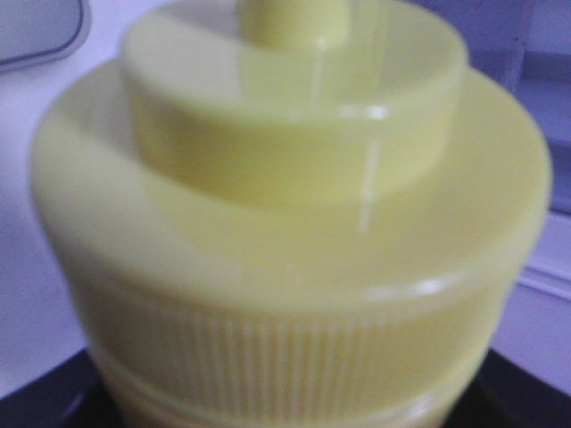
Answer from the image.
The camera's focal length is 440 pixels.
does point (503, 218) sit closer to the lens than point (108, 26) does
Yep.
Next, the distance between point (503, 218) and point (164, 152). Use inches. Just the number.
6.6
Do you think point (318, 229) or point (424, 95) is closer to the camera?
point (318, 229)
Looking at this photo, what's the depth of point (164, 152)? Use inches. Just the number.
3.3
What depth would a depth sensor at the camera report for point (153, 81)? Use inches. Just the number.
3.8
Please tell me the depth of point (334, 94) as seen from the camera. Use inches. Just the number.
4.2
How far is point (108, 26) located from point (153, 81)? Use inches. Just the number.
7.3
